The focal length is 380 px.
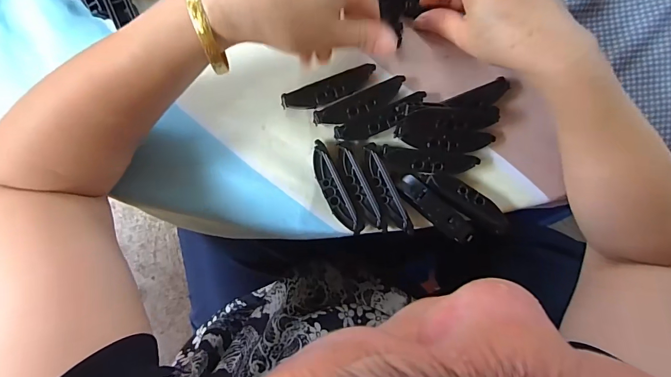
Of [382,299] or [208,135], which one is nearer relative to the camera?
[208,135]

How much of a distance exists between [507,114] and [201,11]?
247mm

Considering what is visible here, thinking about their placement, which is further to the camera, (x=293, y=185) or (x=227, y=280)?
(x=227, y=280)

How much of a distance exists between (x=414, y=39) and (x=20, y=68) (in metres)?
0.33

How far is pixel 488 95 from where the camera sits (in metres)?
0.31

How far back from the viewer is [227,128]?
12.34 inches

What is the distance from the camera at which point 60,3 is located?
31.3 centimetres

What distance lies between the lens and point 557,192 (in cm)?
32.0

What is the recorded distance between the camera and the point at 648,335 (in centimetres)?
27.4

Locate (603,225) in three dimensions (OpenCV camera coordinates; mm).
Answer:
(213, 29, 299)

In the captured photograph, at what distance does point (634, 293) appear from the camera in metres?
0.29

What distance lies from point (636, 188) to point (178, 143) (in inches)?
13.86

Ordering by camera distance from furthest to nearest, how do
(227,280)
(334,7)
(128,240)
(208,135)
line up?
(128,240)
(227,280)
(208,135)
(334,7)

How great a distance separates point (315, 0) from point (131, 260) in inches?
44.42

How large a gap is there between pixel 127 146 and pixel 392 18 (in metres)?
0.23

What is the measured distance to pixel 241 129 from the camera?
315 mm

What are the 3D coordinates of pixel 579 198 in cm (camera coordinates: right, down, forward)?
(19.8, 0.8, 30.6)

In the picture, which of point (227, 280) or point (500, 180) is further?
point (227, 280)

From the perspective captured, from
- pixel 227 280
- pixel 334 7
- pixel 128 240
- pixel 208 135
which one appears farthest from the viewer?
pixel 128 240

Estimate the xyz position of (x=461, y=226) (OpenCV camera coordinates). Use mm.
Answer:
(103, 31, 308)

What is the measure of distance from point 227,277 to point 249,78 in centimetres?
22.2

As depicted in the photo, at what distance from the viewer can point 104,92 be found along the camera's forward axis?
22.6cm

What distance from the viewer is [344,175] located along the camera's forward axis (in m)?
0.30
